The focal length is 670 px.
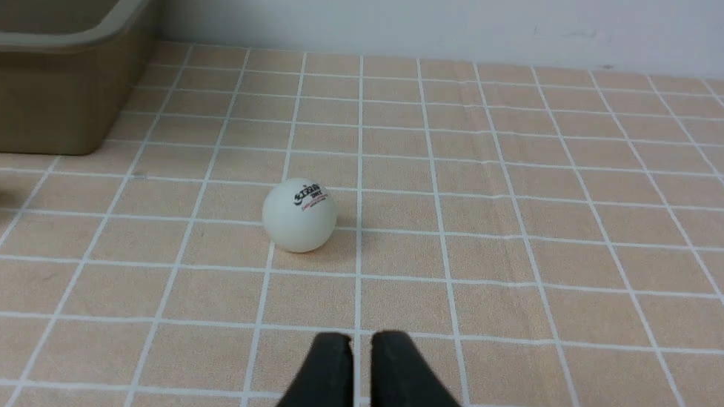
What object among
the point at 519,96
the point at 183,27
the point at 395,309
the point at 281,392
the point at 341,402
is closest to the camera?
the point at 341,402

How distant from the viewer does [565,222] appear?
405 millimetres

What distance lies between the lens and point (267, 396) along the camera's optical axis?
0.289 m

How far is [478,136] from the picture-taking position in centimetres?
48.0

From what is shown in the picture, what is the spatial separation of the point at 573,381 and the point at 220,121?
0.956ft

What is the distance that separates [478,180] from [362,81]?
0.153 meters

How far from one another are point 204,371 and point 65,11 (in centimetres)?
37.7

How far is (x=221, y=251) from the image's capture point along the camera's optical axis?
0.362 meters

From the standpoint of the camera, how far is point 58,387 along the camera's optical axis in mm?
285

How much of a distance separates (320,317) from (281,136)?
0.172 metres

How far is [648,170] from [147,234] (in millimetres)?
326

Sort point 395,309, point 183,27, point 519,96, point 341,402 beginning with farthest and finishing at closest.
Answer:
1. point 183,27
2. point 519,96
3. point 395,309
4. point 341,402

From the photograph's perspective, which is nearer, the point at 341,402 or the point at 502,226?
the point at 341,402

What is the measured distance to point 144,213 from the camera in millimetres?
384

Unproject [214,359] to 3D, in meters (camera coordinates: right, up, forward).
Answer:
(-0.067, -0.071, 0.303)

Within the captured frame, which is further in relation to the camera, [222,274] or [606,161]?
[606,161]

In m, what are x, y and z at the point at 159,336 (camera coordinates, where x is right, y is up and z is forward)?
(-0.094, -0.062, 0.311)

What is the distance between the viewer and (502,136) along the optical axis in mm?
482

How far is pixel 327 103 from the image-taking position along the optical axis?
0.505 meters

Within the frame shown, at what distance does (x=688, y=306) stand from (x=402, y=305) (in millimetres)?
149

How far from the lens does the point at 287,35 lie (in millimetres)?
576

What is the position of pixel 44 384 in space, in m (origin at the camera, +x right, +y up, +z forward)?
(-0.136, -0.078, 0.286)

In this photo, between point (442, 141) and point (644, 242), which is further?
point (442, 141)
